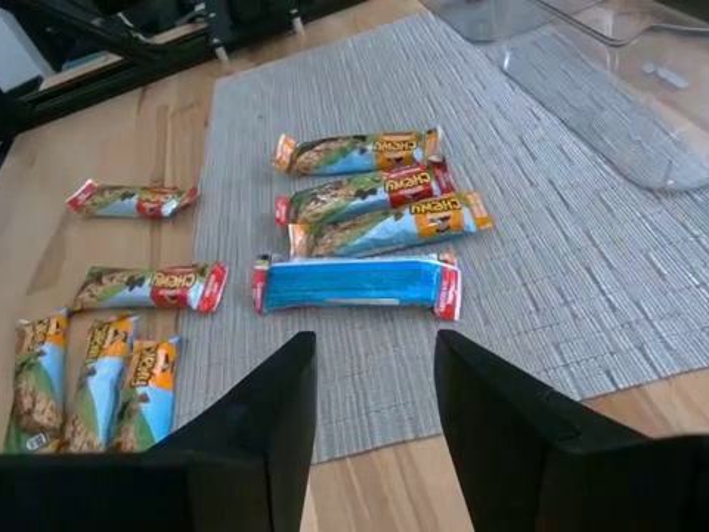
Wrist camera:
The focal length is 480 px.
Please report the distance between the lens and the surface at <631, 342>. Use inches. 9.6
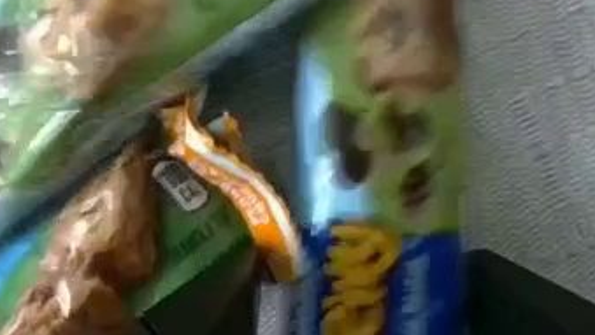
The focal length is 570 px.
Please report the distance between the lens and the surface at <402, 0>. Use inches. 3.5
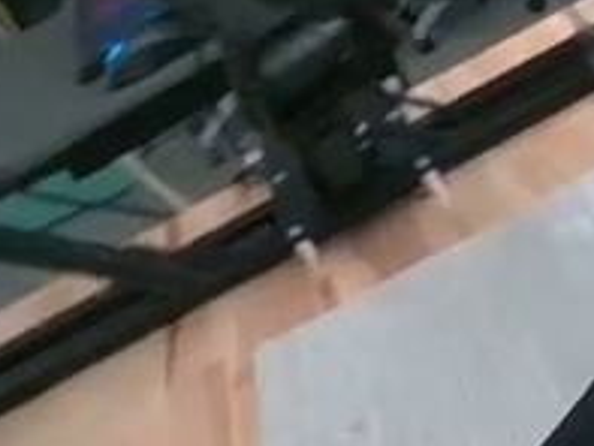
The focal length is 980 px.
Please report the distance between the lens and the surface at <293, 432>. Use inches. 23.1
